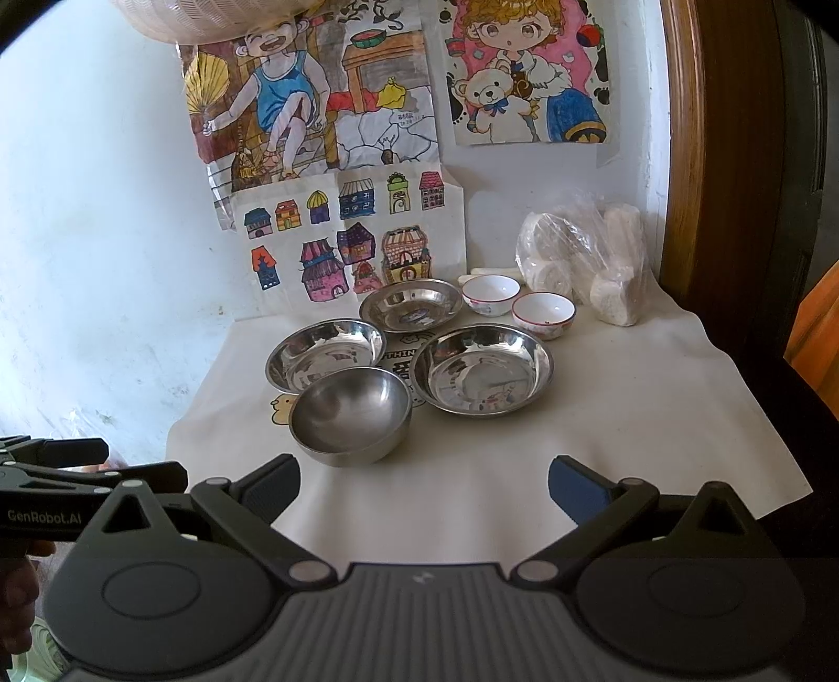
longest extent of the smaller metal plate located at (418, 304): 15.9 centimeters
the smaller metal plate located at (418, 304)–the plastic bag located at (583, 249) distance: 27.7 centimeters
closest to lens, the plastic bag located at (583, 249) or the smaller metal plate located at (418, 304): The plastic bag
